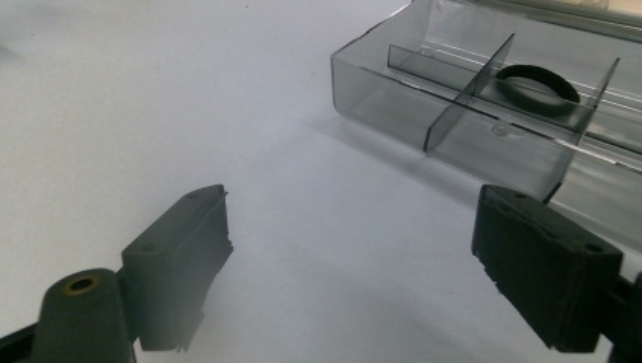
- From where the camera stands, is the point at (626, 209) or the point at (81, 307) closer?
- Of the point at (626, 209) and the point at (81, 307), the lower depth value goes to the point at (81, 307).
- How far away does the point at (171, 135) sit from the point where this was shot? (in cm)
- Seen from the camera, the point at (171, 135) lies at a depth of 20.7 centimetres.
- Is the gap between the camera and the point at (252, 117) smaller than 34 centimetres? Return a boolean.
- True
